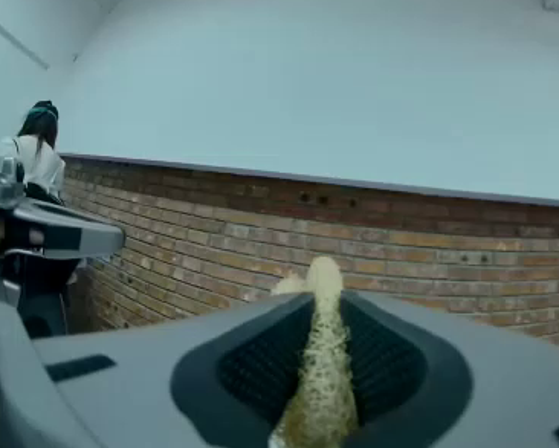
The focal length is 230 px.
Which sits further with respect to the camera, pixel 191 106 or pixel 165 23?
pixel 165 23

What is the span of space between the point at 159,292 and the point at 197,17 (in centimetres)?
152.9

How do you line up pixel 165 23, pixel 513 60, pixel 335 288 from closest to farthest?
1. pixel 335 288
2. pixel 513 60
3. pixel 165 23

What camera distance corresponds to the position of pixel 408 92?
677mm

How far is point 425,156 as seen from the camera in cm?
64.8

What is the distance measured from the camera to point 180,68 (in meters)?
1.023

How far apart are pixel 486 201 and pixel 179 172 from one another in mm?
1372

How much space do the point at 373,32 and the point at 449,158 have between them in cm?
67.0

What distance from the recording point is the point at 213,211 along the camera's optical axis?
101.7cm

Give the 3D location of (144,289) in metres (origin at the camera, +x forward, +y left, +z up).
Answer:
(1.083, 0.646, -0.325)

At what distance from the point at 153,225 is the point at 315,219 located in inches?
30.75

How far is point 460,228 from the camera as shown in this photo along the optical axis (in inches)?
27.95

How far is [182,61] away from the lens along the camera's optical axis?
1.028m

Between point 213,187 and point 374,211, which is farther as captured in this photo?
point 213,187

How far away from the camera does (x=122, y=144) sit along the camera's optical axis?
106.9 centimetres

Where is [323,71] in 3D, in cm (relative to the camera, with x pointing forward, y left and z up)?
(78.7, -15.6, 61.3)

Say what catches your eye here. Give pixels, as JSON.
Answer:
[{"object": "sponge", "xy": [319, 379]}]

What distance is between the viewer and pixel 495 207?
665 mm
